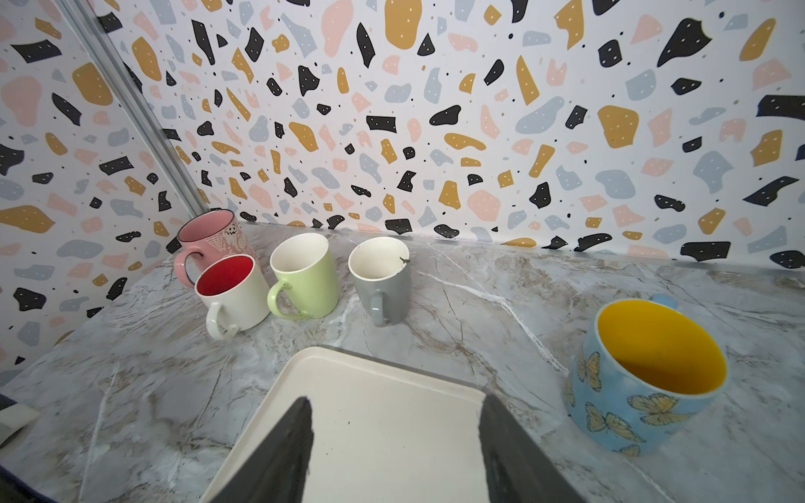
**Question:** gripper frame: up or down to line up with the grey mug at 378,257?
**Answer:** Down.

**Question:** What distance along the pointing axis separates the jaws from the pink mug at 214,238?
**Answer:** 33.1 centimeters.

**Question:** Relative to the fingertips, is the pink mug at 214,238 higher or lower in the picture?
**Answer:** Higher.

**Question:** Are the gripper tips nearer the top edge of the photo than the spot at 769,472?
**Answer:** Yes.

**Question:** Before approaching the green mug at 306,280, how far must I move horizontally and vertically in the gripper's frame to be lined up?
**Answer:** 12.3 centimeters to the left, 11.4 centimeters down.

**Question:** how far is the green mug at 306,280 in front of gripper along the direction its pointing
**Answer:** 25.7 centimeters.

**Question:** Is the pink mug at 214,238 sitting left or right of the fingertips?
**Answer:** Left.

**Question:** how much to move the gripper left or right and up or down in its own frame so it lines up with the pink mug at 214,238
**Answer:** 28.4 centimeters to the left, 9.1 centimeters down.

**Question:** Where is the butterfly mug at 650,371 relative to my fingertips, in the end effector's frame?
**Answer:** 24.3 centimeters to the right, 13.1 centimeters down, 13.4 centimeters forward.

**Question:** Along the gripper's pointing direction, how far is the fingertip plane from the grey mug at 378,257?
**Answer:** 29.2 centimeters.

